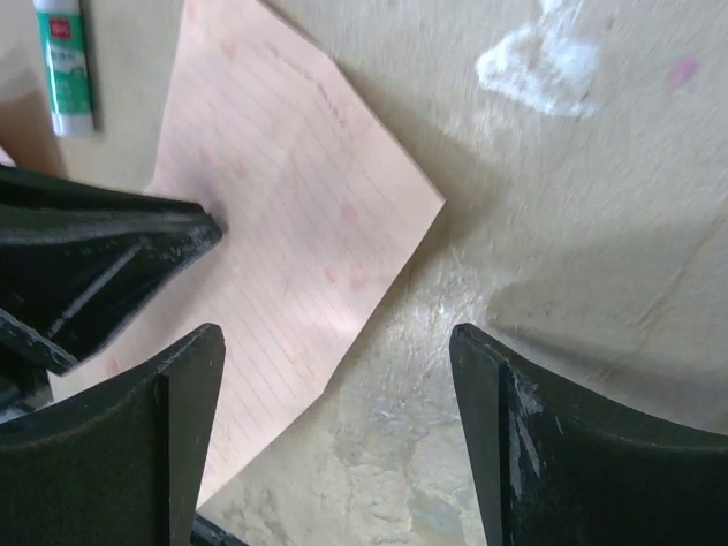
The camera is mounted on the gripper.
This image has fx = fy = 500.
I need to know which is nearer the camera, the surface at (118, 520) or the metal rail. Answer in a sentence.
I can't find the metal rail in this picture.
What is the distance between the camera and the glue stick? Roughly is fine. Answer in a sentence.
The z-distance from the camera to the glue stick is 241 mm.
i need the depth for the surface at (274, 150)
Roughly is fine. Answer in a sentence.
The surface at (274, 150) has a depth from the camera of 192 mm.
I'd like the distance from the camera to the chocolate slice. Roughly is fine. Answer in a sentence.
This photo doesn't show any chocolate slice.
the surface at (30, 468) vs the surface at (539, 348), which is further away
Answer in a sentence.
As for the surface at (30, 468) and the surface at (539, 348), the farther away is the surface at (539, 348).
